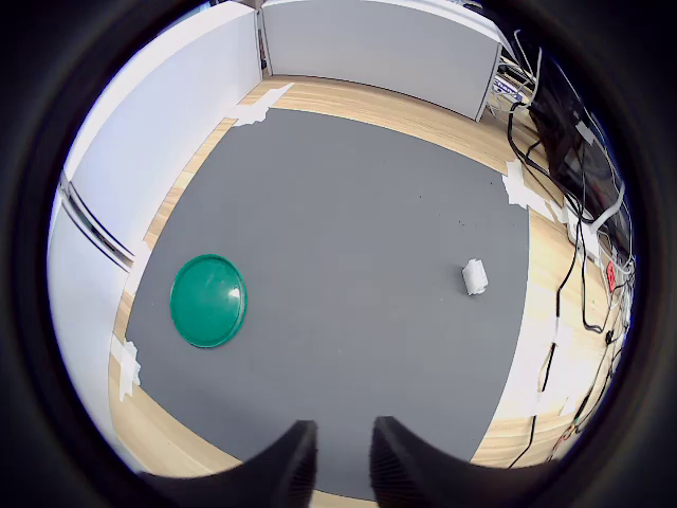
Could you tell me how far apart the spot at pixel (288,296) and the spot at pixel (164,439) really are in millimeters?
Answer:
about 238 millimetres
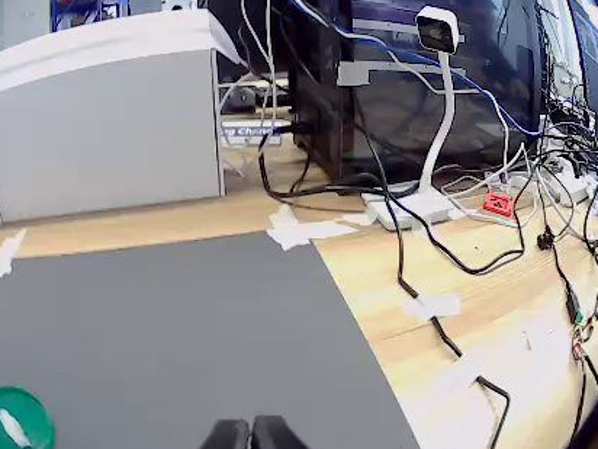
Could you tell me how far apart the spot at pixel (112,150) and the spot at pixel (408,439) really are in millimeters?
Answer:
about 454 millimetres
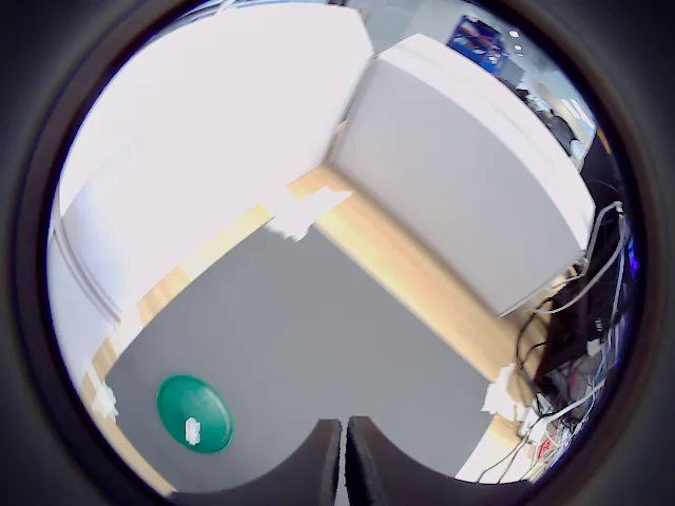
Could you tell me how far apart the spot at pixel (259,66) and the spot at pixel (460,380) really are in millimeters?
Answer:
about 385 millimetres
